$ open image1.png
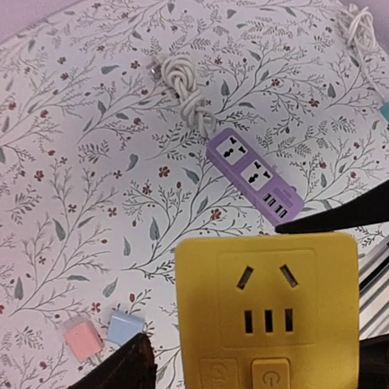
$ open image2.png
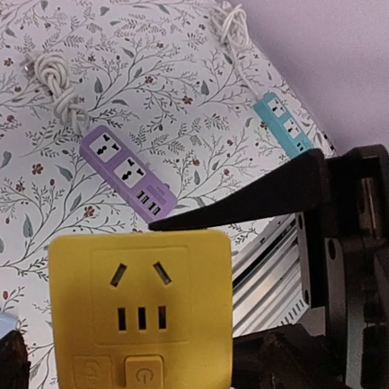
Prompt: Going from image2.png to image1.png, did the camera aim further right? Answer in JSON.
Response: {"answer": "no"}

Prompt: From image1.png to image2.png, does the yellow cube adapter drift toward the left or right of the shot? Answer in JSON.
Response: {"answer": "left"}

